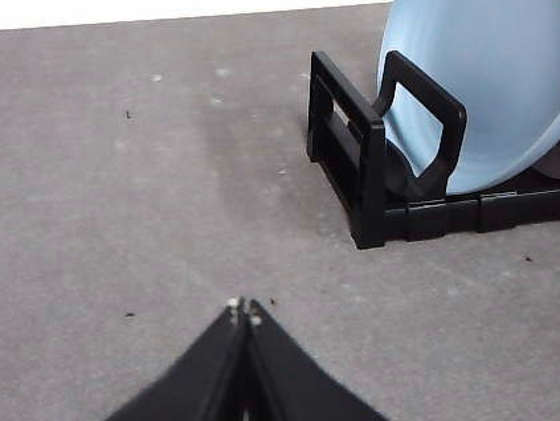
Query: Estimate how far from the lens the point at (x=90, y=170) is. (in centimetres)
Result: 42.1 centimetres
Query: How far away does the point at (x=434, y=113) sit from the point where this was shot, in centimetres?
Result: 35.4 centimetres
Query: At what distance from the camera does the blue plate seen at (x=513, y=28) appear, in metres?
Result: 0.359 metres
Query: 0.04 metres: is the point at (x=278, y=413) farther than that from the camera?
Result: yes
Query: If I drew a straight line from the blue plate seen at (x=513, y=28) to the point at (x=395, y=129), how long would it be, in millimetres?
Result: 100 millimetres
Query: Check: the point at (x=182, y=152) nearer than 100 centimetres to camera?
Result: yes
